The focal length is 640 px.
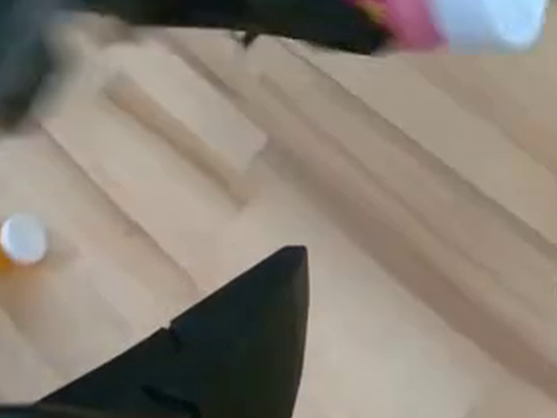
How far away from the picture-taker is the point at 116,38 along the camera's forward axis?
0.655 meters

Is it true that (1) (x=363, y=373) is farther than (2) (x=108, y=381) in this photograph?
Yes

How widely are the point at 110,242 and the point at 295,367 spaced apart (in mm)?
526

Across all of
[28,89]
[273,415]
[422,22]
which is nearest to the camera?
[273,415]

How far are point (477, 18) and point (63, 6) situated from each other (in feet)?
0.344

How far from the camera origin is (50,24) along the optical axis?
0.153 meters

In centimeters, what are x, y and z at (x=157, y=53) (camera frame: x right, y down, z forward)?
(-11.4, -15.1, 63.2)

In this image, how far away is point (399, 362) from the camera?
1.594 feet

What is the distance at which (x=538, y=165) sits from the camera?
1.099 feet

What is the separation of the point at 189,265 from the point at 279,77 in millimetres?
183

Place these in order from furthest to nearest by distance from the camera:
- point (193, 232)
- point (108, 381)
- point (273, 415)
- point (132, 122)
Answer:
point (132, 122) > point (193, 232) > point (273, 415) > point (108, 381)

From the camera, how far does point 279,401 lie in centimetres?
8.9

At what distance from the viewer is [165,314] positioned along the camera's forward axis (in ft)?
1.859

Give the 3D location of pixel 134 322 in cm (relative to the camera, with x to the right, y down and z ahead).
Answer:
(-11.9, 9.5, 57.5)

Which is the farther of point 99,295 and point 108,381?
point 99,295

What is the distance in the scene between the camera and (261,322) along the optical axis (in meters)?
0.079

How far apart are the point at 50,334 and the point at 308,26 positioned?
49.4 cm

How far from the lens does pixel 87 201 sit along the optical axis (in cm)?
62.2

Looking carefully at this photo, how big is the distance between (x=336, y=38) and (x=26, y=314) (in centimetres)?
51.1

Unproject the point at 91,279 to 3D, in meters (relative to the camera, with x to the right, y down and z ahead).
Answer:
(-0.162, 0.061, 0.601)

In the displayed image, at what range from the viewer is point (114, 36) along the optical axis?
656 mm

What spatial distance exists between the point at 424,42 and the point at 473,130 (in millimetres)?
179
